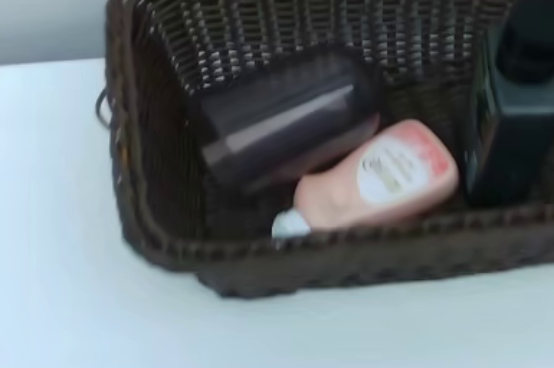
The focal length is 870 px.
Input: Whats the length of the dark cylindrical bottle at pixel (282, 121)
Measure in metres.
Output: 0.112
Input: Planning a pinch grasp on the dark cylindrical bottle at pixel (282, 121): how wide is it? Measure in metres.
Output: 0.065
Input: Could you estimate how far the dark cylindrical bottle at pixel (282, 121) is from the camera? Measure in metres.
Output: 0.487
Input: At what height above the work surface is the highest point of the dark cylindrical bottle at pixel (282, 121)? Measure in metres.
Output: 0.079
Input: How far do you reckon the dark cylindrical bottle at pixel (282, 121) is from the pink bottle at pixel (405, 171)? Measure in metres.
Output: 0.075
